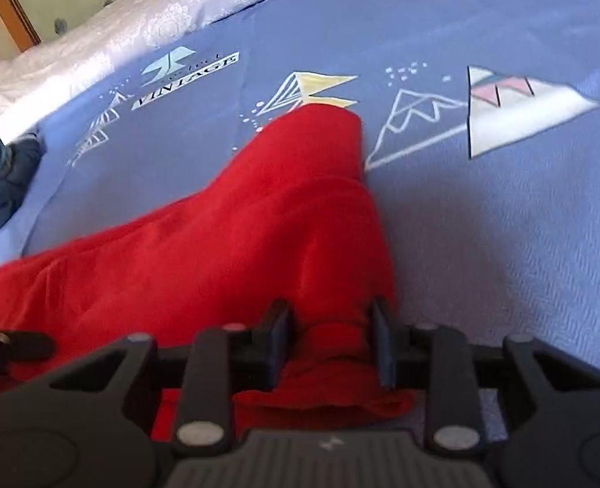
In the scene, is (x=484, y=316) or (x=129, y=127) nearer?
(x=484, y=316)

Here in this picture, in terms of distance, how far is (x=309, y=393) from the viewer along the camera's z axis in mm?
125

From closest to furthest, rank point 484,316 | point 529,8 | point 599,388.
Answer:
point 599,388, point 484,316, point 529,8

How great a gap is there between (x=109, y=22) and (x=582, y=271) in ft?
4.50

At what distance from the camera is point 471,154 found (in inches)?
9.50

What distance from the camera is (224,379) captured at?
0.08 m

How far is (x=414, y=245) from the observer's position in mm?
213

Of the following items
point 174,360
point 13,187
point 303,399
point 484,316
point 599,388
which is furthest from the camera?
point 13,187

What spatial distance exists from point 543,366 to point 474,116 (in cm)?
22.6

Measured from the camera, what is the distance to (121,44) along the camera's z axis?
2.571ft

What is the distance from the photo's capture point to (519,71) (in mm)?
278

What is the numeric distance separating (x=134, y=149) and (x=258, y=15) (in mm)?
367

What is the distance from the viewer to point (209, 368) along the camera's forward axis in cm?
8.0

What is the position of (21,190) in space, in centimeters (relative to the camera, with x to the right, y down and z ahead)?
(-40.8, -6.8, 53.7)

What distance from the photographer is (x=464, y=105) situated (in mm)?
278

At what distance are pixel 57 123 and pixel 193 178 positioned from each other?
0.58 meters

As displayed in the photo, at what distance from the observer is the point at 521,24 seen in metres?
0.32

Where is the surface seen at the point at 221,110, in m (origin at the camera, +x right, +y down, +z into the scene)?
(-0.085, -0.141, 0.444)

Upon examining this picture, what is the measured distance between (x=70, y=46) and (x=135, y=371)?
1.48m

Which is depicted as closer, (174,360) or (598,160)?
(174,360)

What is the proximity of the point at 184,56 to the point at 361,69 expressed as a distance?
41.5 cm

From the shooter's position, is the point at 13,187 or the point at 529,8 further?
the point at 13,187

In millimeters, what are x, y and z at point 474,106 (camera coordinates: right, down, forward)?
(120, -94, 272)
